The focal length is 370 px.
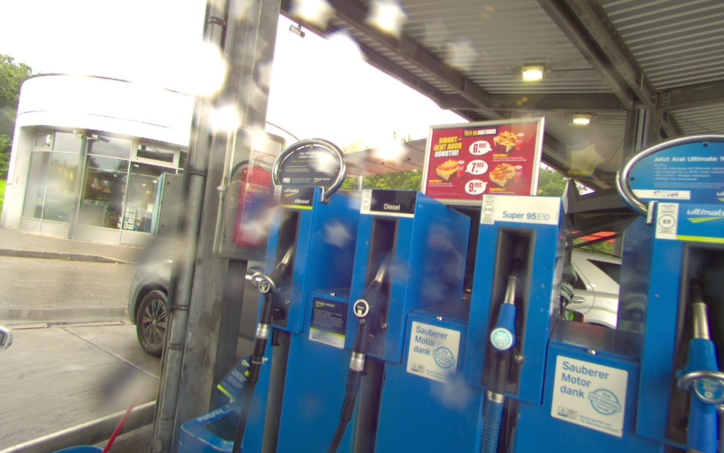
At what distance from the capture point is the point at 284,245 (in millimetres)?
1902

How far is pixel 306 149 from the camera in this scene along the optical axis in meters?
1.35

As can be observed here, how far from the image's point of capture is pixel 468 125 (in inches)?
47.3

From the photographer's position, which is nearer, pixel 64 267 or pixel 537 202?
pixel 537 202

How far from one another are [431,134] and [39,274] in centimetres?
876

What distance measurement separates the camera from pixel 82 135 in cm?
1272

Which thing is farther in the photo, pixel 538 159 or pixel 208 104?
pixel 208 104

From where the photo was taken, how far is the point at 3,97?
109 ft

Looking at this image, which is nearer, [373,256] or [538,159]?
[538,159]

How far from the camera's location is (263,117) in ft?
6.49

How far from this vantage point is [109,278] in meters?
7.81

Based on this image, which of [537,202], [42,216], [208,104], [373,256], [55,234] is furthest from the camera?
[42,216]

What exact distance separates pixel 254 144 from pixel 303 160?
576 mm

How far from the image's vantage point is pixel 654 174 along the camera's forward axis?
713 centimetres

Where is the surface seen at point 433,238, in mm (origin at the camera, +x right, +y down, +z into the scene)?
(238, 5, 1262)

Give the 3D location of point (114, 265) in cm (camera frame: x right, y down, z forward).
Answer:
(-643, 71, 959)

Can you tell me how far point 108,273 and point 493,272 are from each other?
908cm

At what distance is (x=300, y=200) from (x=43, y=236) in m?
15.7

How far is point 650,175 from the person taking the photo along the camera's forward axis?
23.6 ft

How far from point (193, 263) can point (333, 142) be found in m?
2.75

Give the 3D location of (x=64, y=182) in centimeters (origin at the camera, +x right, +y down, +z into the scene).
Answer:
(-1452, -250, 1807)

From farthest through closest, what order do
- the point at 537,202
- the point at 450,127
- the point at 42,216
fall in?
the point at 42,216, the point at 537,202, the point at 450,127

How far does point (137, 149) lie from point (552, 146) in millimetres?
14939
